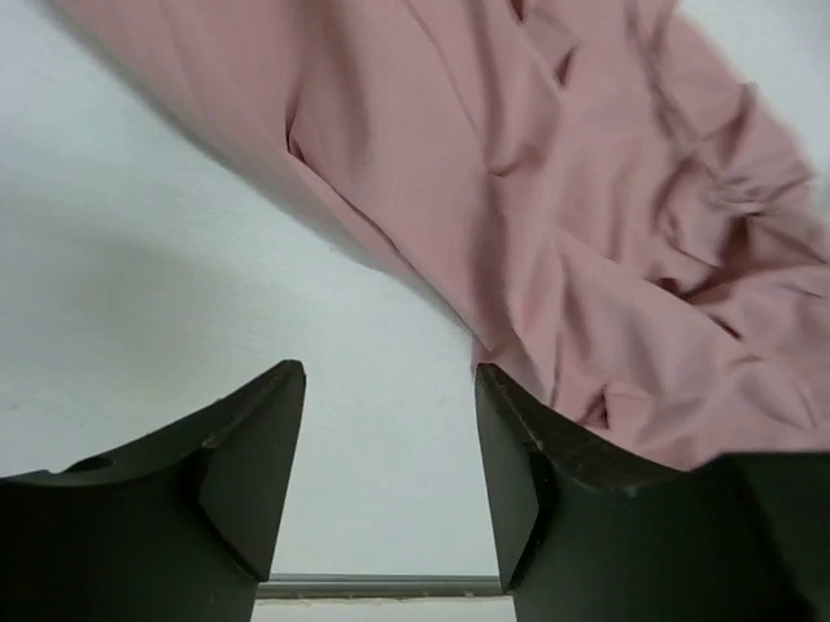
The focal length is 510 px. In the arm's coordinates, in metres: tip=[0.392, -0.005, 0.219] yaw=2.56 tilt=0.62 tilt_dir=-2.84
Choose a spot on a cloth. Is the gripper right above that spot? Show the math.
Cloth: at (584, 195)
Going straight down, the gripper lands at: (266, 224)
Gap right in the picture ≈ 0.244 m
Gap up in the picture ≈ 0.001 m
Picture right, in the arm's axes = (cos(yaw), sin(yaw)) = (cos(2.56), sin(2.56)) = (-0.836, 0.549)
Picture up, in the arm's axes = (-sin(yaw), cos(yaw)) = (-0.549, -0.836)
Move = gap right × picture right + gap up × picture up = 0.244 × (-0.836, 0.549) + 0.001 × (-0.549, -0.836) = (-0.205, 0.133) m
Target = tip + move = (0.392, -0.005) + (-0.205, 0.133) = (0.187, 0.128) m
Distance to move = √((-0.205)² + 0.133²) = 0.244 m
Lined up (within 0.02 m)? 0.244 ≥ 0.02, so no
